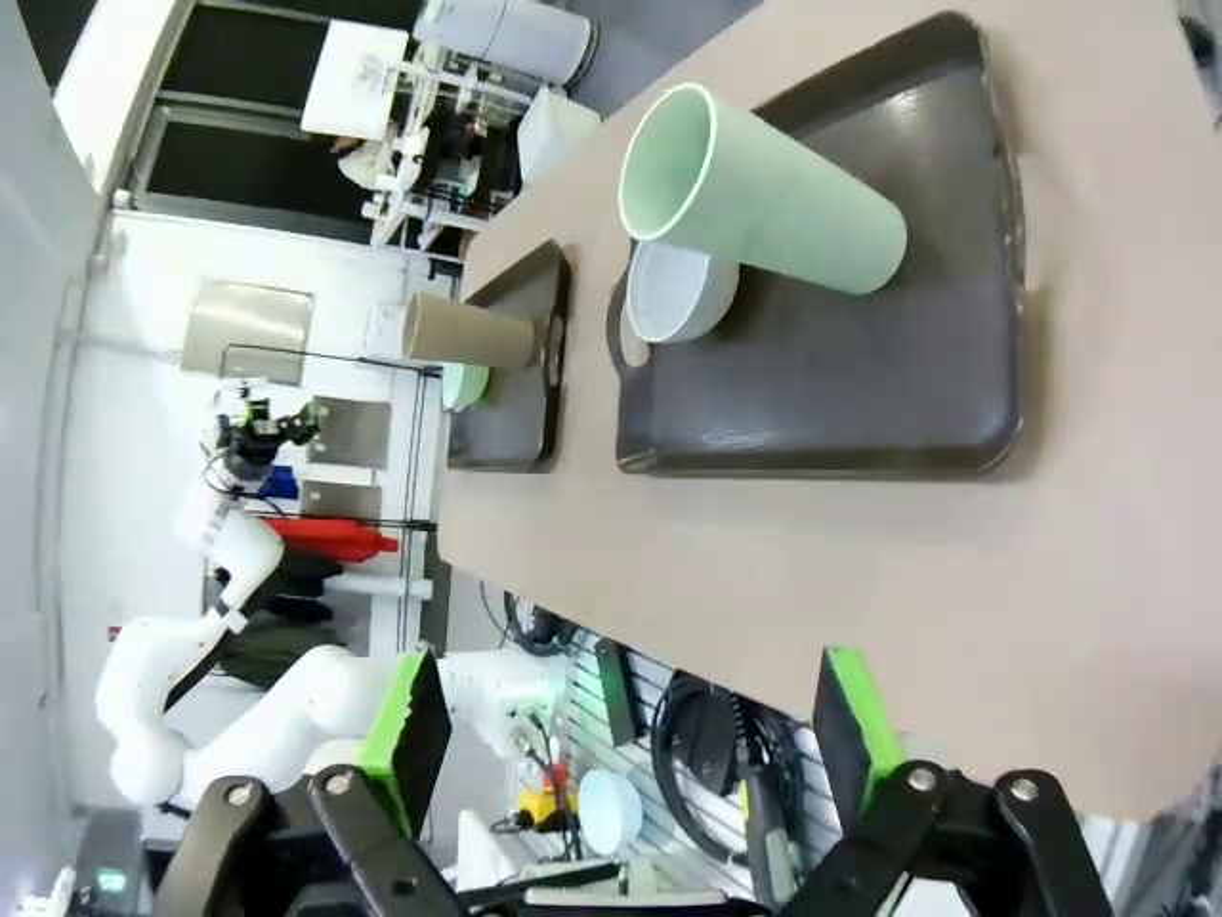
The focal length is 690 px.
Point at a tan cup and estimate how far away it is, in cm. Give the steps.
Pixel: (443, 329)
Edge pixels: (467, 363), (473, 306)
Apparent size = sqrt((473 - 467)^2 + (363 - 306)^2) = 57 px
Real size ≈ 7.2 cm
Distance = focal length * real size / apparent size = 690 * 7.2 / 57 = 87.2 cm
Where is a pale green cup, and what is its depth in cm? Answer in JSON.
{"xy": [715, 182], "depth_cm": 30.1}
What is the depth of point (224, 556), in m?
0.948
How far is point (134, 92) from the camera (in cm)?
300.8
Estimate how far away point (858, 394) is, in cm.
41.1
